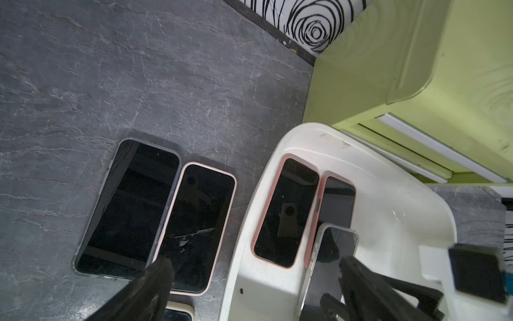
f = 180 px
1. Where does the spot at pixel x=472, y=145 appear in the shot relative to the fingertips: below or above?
Above.
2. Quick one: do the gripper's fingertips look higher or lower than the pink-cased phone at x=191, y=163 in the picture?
Lower.
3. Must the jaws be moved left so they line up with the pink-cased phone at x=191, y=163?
Yes.
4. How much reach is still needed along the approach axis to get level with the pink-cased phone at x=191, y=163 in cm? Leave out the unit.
15.0
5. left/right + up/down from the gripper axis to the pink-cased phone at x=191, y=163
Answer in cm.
left 8.4 / down 2.1
